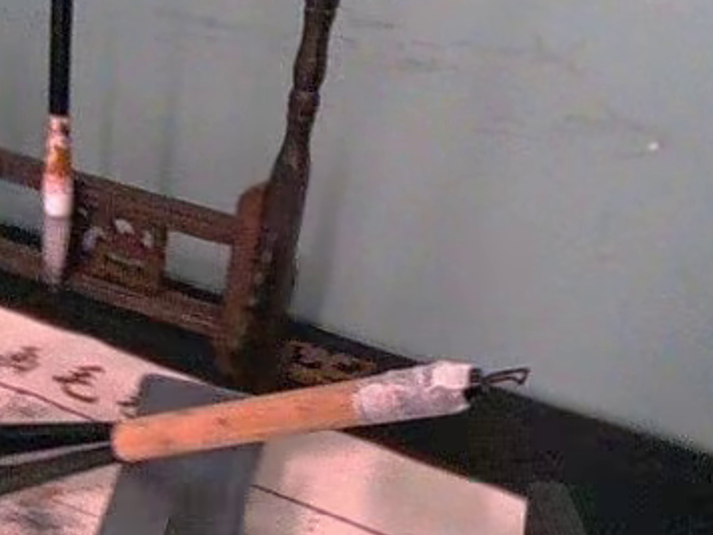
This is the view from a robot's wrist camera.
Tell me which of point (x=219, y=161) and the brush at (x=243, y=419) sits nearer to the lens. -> The brush at (x=243, y=419)
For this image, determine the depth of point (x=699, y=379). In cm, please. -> Approximately 42.7 cm
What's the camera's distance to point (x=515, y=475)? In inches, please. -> Approximately 15.2 in
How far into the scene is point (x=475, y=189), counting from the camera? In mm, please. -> Approximately 421 mm
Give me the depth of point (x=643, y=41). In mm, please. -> Approximately 368 mm
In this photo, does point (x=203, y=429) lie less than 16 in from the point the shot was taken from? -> Yes
